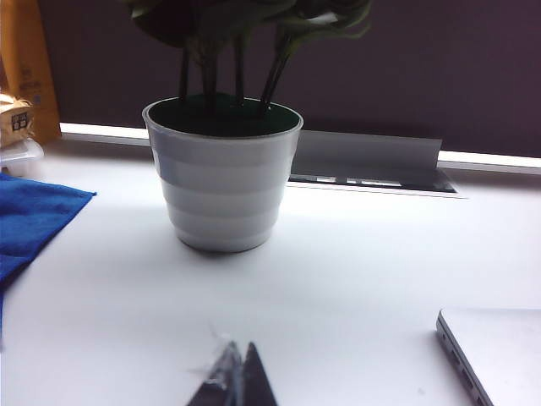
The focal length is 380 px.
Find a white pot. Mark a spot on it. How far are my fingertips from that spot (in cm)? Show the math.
Where the fingertips would meet: at (240, 357), depth: about 9.5 cm
White pot: at (222, 183), depth: about 34.8 cm
Forward = object depth - fingertip depth = 34.8 - 9.5 = 25.3 cm
Right of the fingertips: about -4.1 cm
Down from the fingertips: about -5.6 cm
Distance = sqrt(forward^2 + right^2 + down^2) = sqrt(25.3^2 + (-4.1)^2 + (-5.6)^2) = 26.2 cm
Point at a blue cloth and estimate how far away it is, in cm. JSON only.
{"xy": [36, 209], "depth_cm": 43.9}
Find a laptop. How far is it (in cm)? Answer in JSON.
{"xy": [493, 346], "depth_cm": 28.4}
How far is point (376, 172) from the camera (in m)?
0.63
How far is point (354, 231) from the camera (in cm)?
46.0
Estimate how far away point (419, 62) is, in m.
0.63
